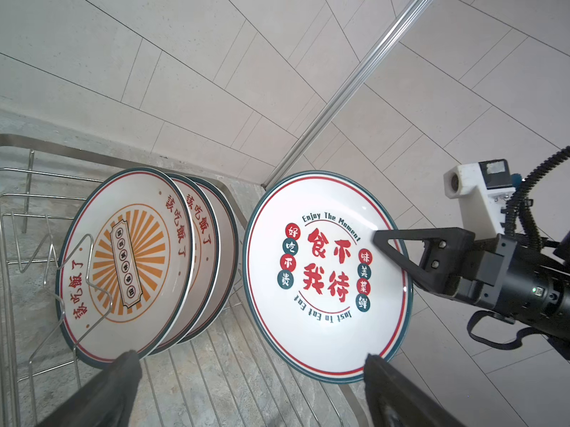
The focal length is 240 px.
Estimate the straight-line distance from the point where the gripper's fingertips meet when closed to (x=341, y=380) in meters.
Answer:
0.176

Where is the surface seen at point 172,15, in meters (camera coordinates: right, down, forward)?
(-0.201, -0.326, 0.411)

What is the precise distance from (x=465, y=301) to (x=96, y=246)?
0.378m

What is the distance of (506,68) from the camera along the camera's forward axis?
2.077 feet

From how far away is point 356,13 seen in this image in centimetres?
61.7

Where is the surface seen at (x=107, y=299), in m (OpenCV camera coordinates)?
(-0.177, 0.080, 0.212)

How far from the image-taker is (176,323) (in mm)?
186

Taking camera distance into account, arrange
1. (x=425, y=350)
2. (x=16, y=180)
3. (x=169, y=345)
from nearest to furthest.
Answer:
(x=169, y=345) < (x=16, y=180) < (x=425, y=350)

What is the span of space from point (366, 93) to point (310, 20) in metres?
0.308

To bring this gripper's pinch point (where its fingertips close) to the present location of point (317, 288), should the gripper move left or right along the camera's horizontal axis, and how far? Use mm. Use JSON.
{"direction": "right", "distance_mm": 46}

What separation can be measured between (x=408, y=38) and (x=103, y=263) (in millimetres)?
887

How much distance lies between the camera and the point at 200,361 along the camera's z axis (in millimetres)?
291

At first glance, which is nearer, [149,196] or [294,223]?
[149,196]

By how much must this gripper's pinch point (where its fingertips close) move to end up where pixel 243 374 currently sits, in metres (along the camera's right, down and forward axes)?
(-0.047, 0.158, 0.229)

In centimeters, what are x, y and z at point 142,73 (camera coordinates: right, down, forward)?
(-27.8, -25.4, 44.0)

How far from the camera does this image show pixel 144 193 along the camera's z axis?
23.3cm

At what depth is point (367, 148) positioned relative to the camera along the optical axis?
0.785 metres

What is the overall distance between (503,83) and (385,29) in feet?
0.994

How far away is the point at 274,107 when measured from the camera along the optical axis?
2.229 feet

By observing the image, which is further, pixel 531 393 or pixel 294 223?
pixel 531 393

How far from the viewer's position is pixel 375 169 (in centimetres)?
77.3

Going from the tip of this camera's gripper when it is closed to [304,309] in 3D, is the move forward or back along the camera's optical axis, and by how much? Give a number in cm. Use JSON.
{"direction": "forward", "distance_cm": 15.8}

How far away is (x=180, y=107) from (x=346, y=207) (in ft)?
1.454

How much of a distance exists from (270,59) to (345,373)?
594 mm

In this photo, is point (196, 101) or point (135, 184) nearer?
point (135, 184)

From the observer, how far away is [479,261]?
9.72 inches

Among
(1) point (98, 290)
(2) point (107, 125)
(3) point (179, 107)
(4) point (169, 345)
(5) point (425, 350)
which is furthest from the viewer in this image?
(5) point (425, 350)
